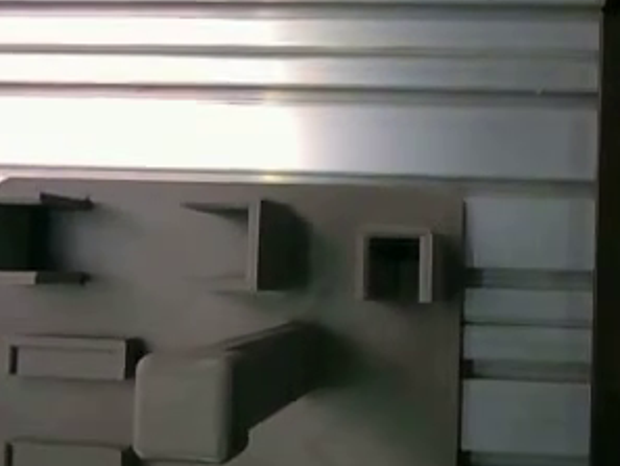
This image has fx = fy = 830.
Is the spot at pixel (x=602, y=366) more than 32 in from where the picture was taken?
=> no
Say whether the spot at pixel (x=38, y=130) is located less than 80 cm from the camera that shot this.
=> yes
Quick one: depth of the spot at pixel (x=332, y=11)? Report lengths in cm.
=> 37.5 cm
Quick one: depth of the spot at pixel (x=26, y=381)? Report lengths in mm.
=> 395 mm
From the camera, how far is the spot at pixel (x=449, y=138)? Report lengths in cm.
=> 36.1 cm
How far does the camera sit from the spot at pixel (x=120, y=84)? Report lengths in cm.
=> 39.8 cm
